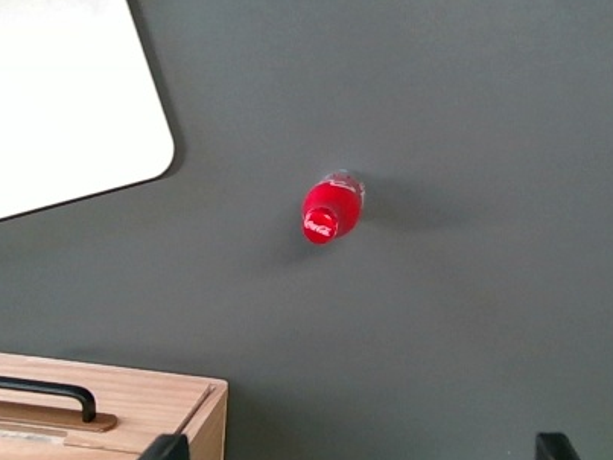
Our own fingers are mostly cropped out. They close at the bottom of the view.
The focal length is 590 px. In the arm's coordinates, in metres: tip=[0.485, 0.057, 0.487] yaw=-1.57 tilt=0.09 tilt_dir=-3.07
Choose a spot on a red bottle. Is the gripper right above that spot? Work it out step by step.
Red bottle: at (333, 203)
Going straight down, the gripper lands at: (382, 193)
Error right in the image ≈ -0.039 m
Error up in the image ≈ 0.012 m
Image right, in the arm's axes = (cos(yaw), sin(yaw)) = (cos(-1.57), sin(-1.57)) = (0.001, -1.000)
Image up, in the arm's axes = (-sin(yaw), cos(yaw)) = (1.000, 0.001)
Move = error right * image right + error up * image up = -0.039 * (0.001, -1.000) + 0.012 * (1.000, 0.001) = (0.012, 0.039) m
New position = tip + move = (0.485, 0.057) + (0.012, 0.039) = (0.497, 0.096) m
Length of the move = sqrt(0.012^2 + 0.039^2) = 0.041 m
Lined up (within 0.02 m)? 0.041 >= 0.02, so no
